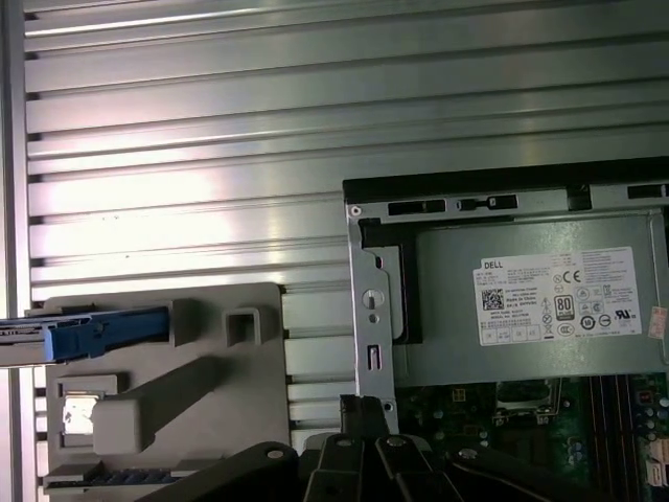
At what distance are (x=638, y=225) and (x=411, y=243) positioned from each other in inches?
4.39

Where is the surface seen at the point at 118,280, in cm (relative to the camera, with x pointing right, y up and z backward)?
(-19.8, -2.2, -37.7)

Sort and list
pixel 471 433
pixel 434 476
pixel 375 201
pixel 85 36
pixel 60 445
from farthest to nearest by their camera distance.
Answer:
1. pixel 85 36
2. pixel 60 445
3. pixel 471 433
4. pixel 375 201
5. pixel 434 476

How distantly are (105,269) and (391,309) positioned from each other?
11.91 inches

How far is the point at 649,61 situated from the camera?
36.0 centimetres

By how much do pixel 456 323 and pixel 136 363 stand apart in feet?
0.963

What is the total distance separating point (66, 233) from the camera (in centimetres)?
38.2

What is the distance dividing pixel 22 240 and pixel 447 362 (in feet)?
1.306

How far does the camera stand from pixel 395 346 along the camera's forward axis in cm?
20.2

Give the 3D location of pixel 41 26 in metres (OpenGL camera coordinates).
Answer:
(-0.281, 0.220, -0.393)

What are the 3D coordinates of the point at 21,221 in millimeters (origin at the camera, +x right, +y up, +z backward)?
(-294, 33, -384)

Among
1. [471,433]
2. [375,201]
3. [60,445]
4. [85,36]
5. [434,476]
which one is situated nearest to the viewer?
[434,476]

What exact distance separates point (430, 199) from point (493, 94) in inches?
8.97

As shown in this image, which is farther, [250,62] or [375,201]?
[250,62]

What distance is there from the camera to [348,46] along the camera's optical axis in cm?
37.5

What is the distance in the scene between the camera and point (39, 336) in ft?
0.713

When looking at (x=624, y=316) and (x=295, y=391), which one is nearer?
(x=624, y=316)

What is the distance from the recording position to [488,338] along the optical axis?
20.1cm

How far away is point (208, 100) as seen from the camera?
14.96 inches

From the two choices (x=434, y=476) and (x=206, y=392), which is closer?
(x=434, y=476)

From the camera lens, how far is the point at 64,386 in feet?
1.176

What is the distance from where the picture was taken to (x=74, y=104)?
387 millimetres

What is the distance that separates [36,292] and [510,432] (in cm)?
43.6
